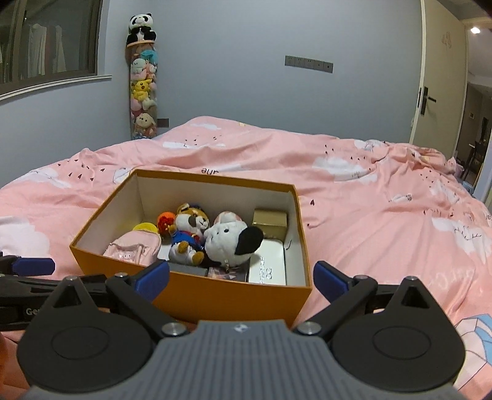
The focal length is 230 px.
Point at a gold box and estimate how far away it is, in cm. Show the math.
Position in the image: (271, 223)
Edge pixels: (267, 238), (272, 209)
Span in pixels = √((272 - 267)² + (238 - 209)²) = 29 px
Physical span ≈ 5.2 cm
Depth = focal length × physical span / span in pixels = 230 × 5.2 / 29 = 41.2 cm
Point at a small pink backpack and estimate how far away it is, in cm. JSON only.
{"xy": [135, 249], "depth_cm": 29.9}
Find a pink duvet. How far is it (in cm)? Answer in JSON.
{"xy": [384, 215], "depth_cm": 35.8}
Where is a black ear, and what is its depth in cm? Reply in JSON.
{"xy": [249, 241], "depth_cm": 32.6}
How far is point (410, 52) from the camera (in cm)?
127.1
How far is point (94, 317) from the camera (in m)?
0.05
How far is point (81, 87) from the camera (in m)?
1.15
